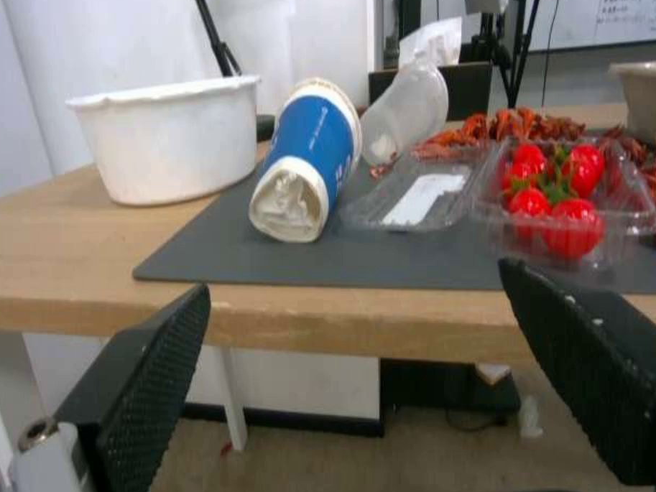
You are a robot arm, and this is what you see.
How much distance lies between the blue cup at pixel (305,169) and point (197,265), point to point?
about 10.2 cm
Check the photo: how much farther is point (335,465) than point (610,430)?
about 97.9 cm
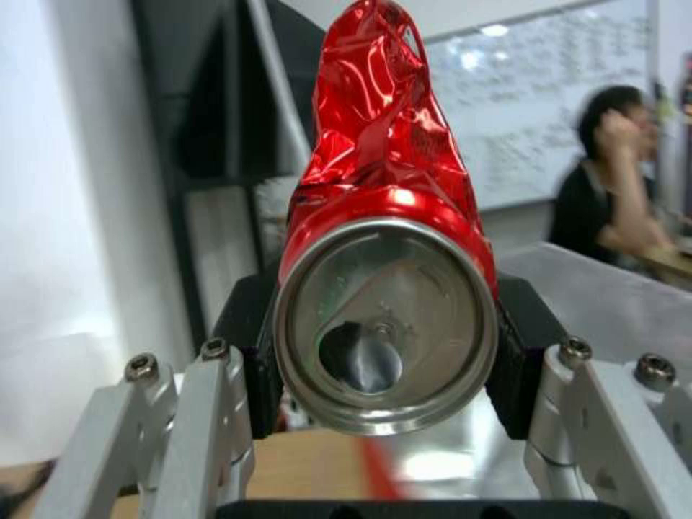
How much distance lies between point (486,27) and point (658,55), point to point?
about 102.1 cm
Check the photo: how much farther is point (658,55) than point (125,58)?
about 128.2 cm
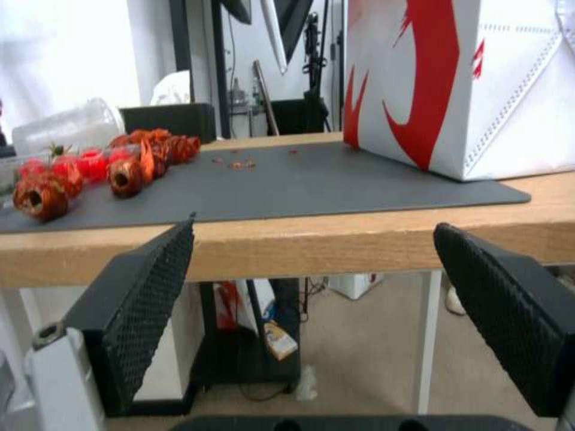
How much distance lies between point (551,337) and the shells at pixel (126,164), point to point?
about 31.2 cm
Check the photo: how much farther is point (236,57) than point (400,26)?
about 242.7 cm
